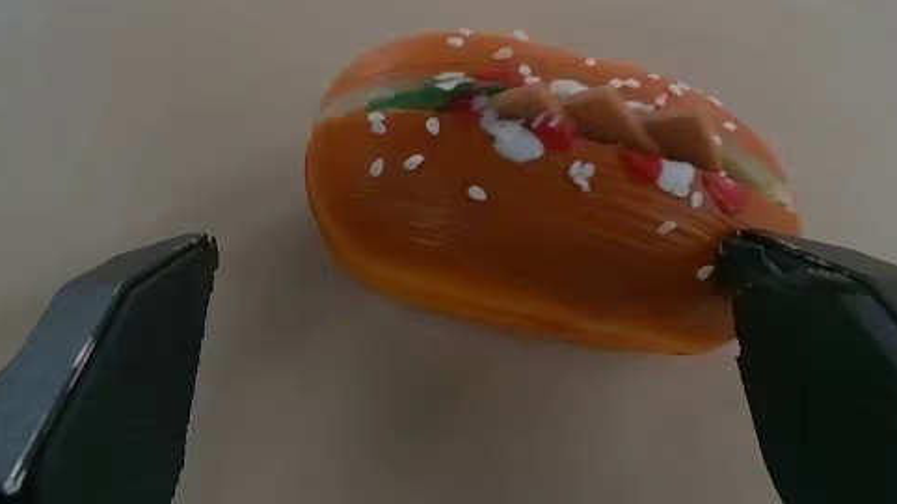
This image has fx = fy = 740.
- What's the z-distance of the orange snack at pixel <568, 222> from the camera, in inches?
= 4.0
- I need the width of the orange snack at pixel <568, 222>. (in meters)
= 0.042
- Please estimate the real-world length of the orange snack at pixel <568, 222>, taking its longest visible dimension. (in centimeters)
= 6.1
